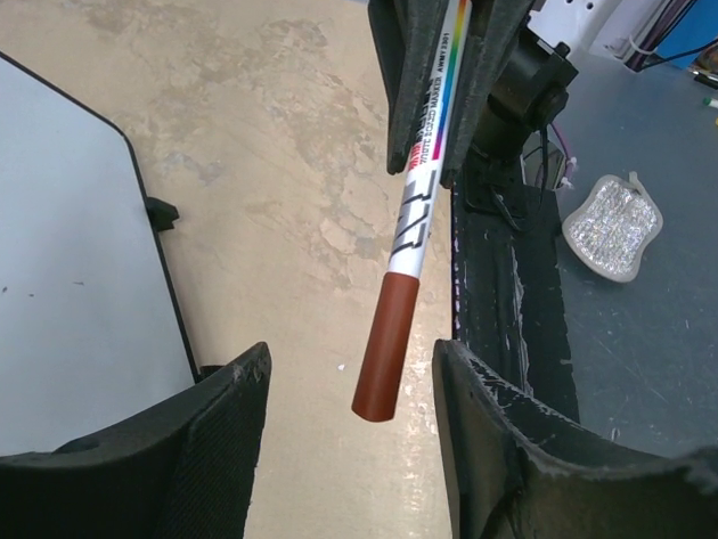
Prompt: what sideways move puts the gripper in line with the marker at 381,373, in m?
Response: right by 0.006 m

